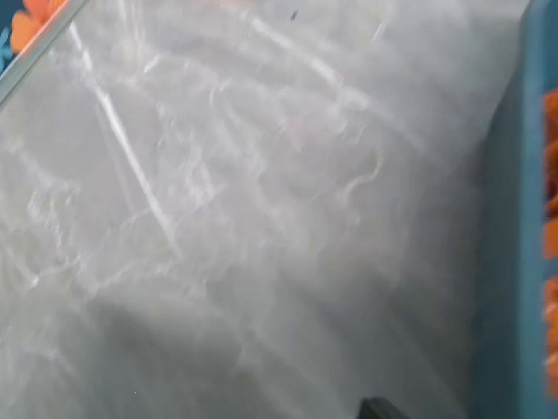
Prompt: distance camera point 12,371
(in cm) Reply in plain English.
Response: Point 12,371 has a depth from the camera of 16.8 cm.

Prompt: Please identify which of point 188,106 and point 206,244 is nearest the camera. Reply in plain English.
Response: Of point 206,244 and point 188,106, the one nearer the lens is point 206,244.

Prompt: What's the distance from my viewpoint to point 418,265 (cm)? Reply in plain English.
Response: The camera sees point 418,265 at a depth of 21.1 cm.

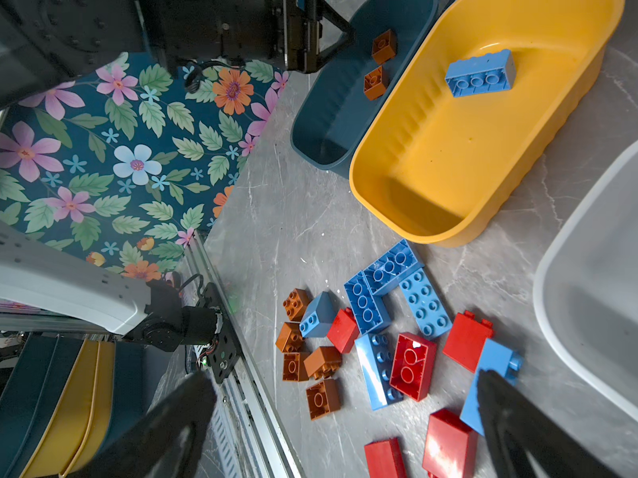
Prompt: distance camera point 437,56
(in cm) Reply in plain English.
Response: Point 437,56 has a depth from the camera of 28.7 cm.

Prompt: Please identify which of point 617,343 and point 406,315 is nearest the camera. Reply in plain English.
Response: Of point 406,315 and point 617,343, the one nearer the lens is point 617,343.

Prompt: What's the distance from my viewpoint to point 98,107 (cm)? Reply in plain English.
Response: The camera sees point 98,107 at a depth of 59.7 cm.

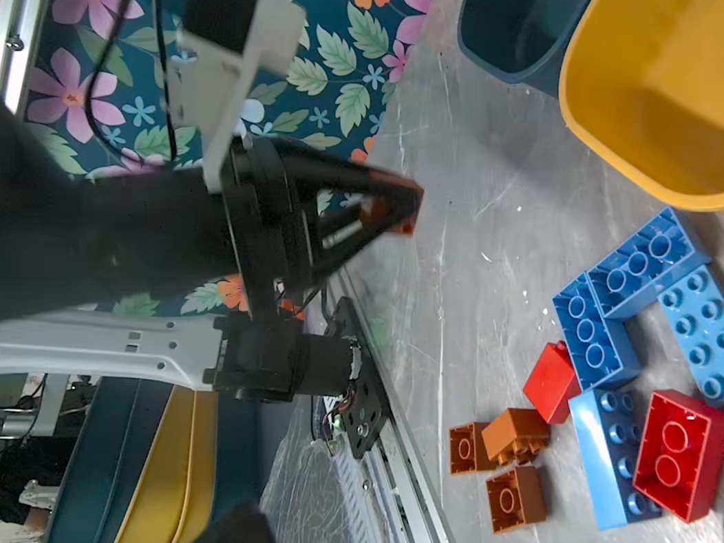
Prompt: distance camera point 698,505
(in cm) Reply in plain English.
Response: Point 698,505 has a depth from the camera of 18.4 cm.

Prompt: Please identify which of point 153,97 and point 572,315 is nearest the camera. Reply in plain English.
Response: Of point 572,315 and point 153,97, the one nearer the lens is point 572,315.

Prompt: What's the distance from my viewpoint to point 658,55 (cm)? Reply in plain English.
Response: The camera sees point 658,55 at a depth of 25.0 cm.

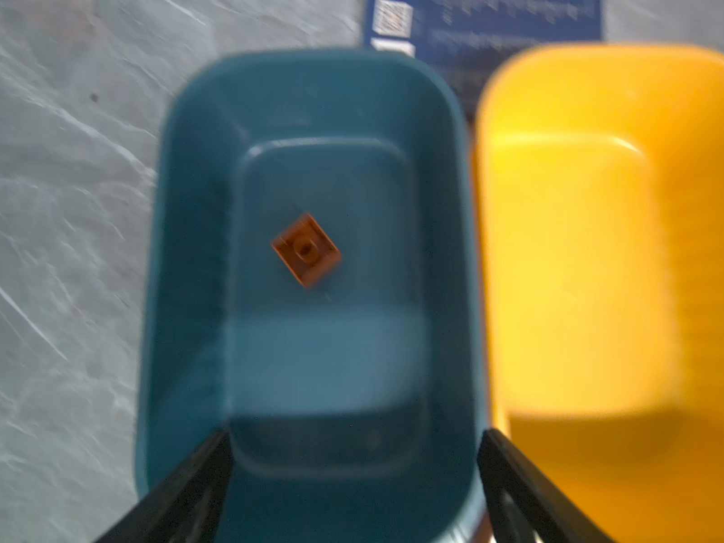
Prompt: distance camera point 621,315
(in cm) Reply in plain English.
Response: Point 621,315 has a depth from the camera of 20.5 cm.

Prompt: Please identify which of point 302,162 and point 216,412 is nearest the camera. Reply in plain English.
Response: Of point 216,412 and point 302,162, the one nearer the lens is point 216,412.

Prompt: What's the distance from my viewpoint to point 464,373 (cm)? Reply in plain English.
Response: The camera sees point 464,373 at a depth of 15.5 cm.

